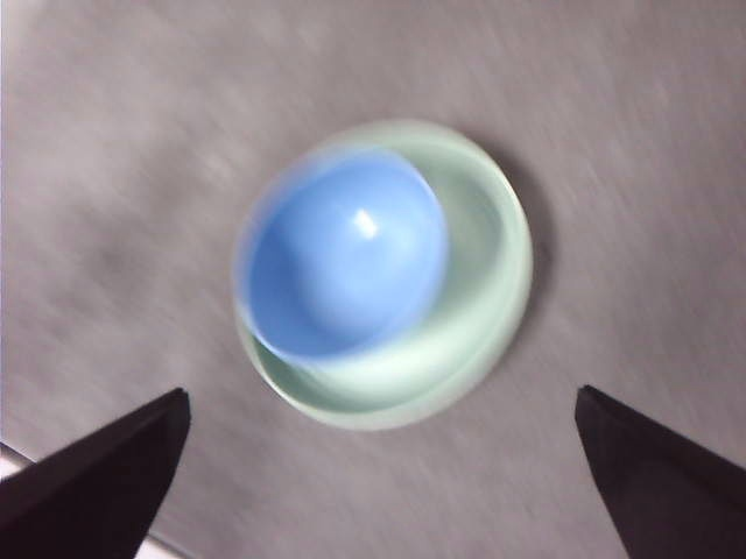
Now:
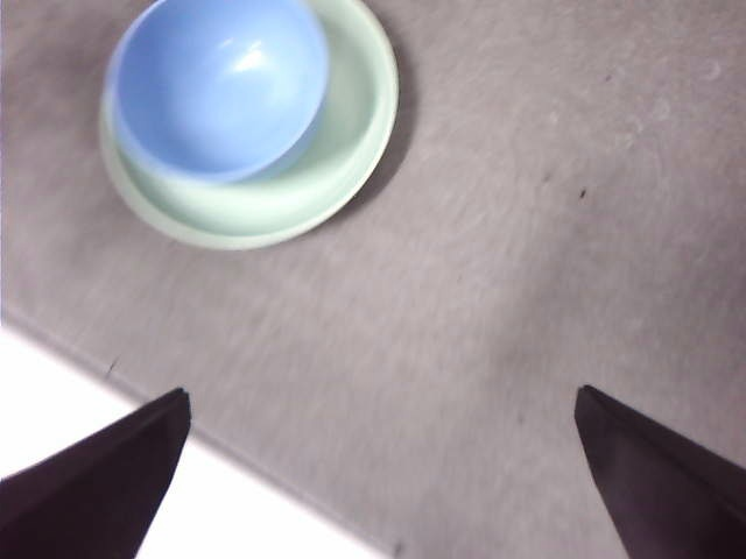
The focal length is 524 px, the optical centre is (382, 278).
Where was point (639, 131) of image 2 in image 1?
[591, 178]
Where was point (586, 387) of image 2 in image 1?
on the gripper
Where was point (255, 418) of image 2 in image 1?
out of view
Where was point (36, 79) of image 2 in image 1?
[83, 285]
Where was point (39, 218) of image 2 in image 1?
[92, 403]
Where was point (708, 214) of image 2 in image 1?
[693, 244]
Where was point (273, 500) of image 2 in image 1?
out of view
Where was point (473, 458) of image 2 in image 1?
out of view
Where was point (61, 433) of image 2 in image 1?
out of view
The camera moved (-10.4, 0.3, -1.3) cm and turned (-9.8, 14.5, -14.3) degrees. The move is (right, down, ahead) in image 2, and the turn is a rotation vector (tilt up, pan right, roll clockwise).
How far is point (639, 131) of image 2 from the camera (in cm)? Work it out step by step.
Same point in image 1: (591, 178)
Lens distortion: small
With the camera's turn undone = (591, 178) rotated by (9.8, -14.5, 14.3) degrees = (483, 130)
Parallax in x = 483 - 639 = -156 px
Pixels from centre = 483 - 382 = 101 px
Depth = (focal length * move right - pixels from centre * move ahead) / parallax = (524 * (-10.4) - 101 * (-1.3)) / (-156) = (-5449.6 - (-131.3)) / (-156) = -5318.3 / (-156) = 34.1 cm
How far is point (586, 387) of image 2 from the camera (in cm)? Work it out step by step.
Same point in image 1: it moves with the camera, so can't triangulate
Depth ≈ 12.1 cm
